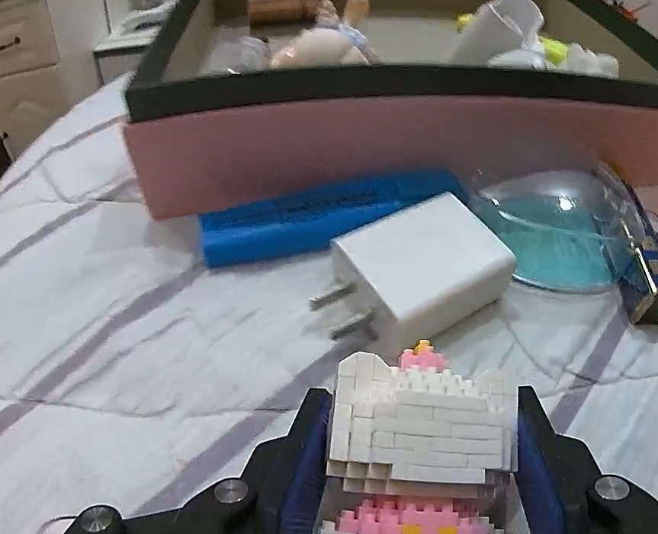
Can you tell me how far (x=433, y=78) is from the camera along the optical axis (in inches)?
6.05

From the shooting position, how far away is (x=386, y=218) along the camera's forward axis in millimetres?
155

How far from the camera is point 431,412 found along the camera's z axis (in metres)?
0.10

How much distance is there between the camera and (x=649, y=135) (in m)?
0.17

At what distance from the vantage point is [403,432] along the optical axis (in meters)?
0.09

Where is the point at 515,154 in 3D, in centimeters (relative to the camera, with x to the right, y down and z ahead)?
(7.5, -4.7, 17.9)

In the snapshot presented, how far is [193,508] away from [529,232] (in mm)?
148

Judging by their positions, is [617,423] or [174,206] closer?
[617,423]

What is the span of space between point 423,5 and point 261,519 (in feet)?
1.22

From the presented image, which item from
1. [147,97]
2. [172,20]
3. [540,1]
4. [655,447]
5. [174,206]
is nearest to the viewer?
[655,447]

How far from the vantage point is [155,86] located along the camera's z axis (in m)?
0.15

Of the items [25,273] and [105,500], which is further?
[25,273]

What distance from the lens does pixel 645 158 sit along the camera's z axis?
18.5 cm

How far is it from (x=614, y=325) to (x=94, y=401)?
0.588ft

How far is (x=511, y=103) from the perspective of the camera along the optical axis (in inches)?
6.34

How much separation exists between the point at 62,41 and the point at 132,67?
0.21m

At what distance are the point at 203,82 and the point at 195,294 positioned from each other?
7.2 centimetres

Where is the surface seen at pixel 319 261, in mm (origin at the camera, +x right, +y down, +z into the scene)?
(-4, -2, 167)

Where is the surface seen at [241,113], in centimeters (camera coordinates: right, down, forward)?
(-3.2, -5.3, 15.6)

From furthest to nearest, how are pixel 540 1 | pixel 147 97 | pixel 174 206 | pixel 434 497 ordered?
1. pixel 540 1
2. pixel 174 206
3. pixel 147 97
4. pixel 434 497

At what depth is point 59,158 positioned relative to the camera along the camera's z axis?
0.21 meters

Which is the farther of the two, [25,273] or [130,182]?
[130,182]

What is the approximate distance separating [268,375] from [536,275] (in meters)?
0.10
